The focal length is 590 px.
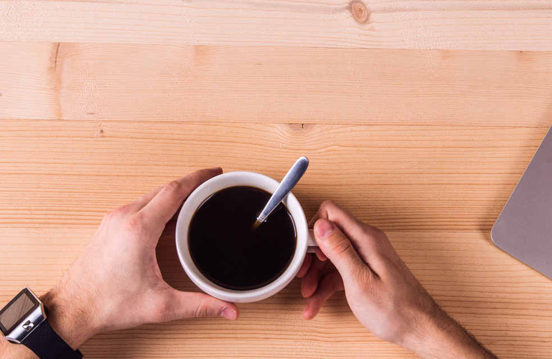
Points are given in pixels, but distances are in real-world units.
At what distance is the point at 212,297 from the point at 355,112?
298 millimetres

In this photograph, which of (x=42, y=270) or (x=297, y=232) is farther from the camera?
(x=42, y=270)

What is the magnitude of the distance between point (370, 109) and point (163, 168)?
0.28 metres

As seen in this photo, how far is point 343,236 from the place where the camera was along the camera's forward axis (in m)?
0.68

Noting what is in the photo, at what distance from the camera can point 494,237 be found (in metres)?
0.72

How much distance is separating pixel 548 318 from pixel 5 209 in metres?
0.69

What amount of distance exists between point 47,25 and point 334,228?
0.46 m

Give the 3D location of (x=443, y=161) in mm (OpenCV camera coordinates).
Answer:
(219, -24, 764)

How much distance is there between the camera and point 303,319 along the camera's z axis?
73 centimetres

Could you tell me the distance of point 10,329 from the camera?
710 millimetres

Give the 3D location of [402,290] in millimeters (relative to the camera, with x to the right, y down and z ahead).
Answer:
(148, 129, 686)

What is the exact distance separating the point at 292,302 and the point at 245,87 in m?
0.28

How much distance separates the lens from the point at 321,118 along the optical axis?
0.77 m

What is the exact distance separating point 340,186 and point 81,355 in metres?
0.37

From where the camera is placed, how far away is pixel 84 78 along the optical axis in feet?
2.56

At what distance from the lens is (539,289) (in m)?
0.74

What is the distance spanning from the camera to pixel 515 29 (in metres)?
0.78

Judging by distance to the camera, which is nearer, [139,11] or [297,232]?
[297,232]

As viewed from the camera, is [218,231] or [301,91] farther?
[301,91]

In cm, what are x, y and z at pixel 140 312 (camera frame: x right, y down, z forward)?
(-15, 15, 69)

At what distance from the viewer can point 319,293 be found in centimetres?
73
